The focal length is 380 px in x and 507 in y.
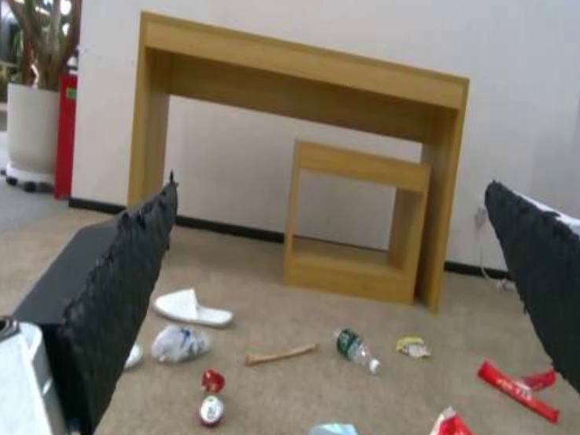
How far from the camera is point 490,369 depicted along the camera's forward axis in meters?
1.138

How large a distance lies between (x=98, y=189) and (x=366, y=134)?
58.47 inches

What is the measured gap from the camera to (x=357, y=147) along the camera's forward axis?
6.949 feet

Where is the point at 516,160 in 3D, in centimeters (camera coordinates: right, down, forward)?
(130.2, -24.6, 211.7)

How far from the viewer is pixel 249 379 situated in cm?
97.4

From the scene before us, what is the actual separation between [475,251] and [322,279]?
112.4 centimetres

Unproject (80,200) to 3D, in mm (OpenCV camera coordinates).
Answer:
(-1122, -71, 2064)

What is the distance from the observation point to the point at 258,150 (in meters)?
2.092

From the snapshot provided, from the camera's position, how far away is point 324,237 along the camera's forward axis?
213.3 cm

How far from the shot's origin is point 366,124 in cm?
180.6

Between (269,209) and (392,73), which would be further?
(269,209)

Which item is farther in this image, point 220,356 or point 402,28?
point 402,28

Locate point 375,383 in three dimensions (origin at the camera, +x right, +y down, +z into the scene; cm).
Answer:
(23.6, 34.3, 104.5)

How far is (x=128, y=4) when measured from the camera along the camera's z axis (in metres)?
1.978

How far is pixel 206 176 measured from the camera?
209.3 cm

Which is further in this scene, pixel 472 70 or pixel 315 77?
pixel 472 70

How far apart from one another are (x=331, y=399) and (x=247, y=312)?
0.438 metres

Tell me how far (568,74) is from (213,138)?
6.643ft

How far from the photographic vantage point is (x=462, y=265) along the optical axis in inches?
85.81

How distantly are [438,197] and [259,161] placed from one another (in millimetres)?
960

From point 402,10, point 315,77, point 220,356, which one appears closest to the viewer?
point 220,356

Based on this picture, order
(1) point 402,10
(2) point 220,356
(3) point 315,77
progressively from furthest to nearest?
1. (1) point 402,10
2. (3) point 315,77
3. (2) point 220,356

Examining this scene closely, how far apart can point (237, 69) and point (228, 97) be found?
121 mm
